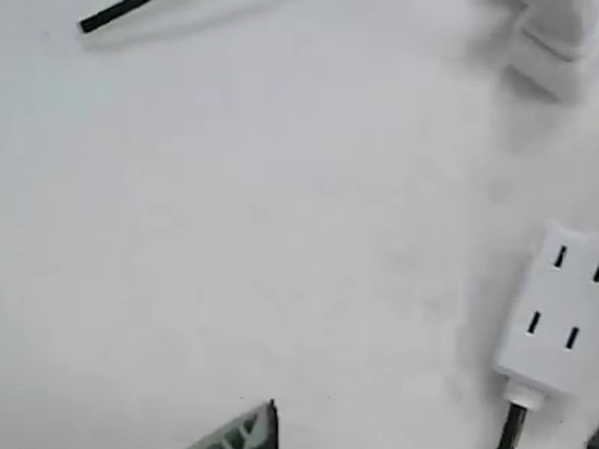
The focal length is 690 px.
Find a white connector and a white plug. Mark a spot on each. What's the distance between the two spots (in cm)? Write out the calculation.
White connector: at (560, 316), depth ≈ 20.7 cm
White plug: at (584, 14), depth ≈ 21.1 cm
Difference in the image plane ≈ 9.2 cm
Depth difference = 21.1 − 20.7 = 0.4 cm
Total distance = √(difference in the image plane² + depth difference²) = √(9.2² + 0.4²) = 9.2 cm
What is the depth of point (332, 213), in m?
0.223
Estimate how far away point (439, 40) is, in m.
0.220
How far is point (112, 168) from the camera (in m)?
0.238
